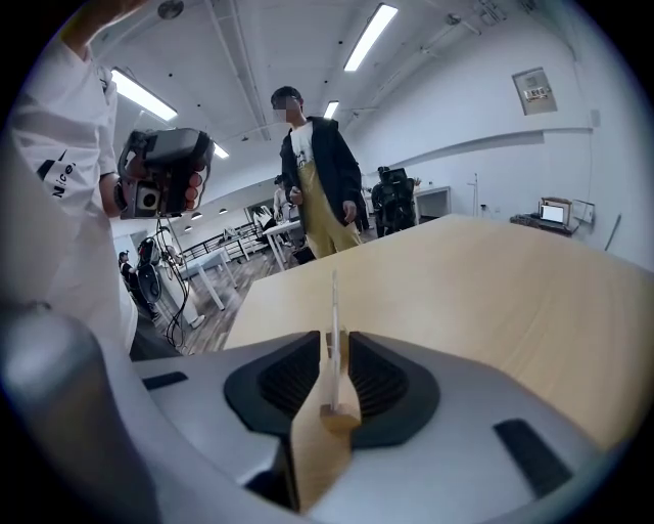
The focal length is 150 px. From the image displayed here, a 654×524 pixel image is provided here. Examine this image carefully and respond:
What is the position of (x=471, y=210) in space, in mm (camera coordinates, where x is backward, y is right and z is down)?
(-2118, 2481, -865)

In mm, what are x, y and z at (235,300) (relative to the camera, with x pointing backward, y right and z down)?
(-2066, -1492, 639)

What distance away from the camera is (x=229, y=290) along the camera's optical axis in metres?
2.466

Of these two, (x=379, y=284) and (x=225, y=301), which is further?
(x=225, y=301)

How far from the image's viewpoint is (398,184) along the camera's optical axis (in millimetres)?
1849

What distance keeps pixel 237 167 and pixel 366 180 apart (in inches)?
169.66

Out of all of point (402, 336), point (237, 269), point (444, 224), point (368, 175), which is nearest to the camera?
point (402, 336)

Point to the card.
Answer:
[333, 308]

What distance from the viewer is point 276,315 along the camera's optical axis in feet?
1.032

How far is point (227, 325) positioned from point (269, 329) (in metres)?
1.781

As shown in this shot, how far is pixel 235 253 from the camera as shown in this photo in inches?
174.60

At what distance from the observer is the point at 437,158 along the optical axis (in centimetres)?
232.0

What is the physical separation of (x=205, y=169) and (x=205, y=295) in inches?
134.84

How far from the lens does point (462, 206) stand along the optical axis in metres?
2.273

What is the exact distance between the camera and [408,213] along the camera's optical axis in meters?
2.040

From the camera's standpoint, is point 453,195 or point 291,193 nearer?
point 291,193

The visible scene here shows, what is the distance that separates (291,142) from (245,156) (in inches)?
185.18

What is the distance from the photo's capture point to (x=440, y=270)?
0.298 metres
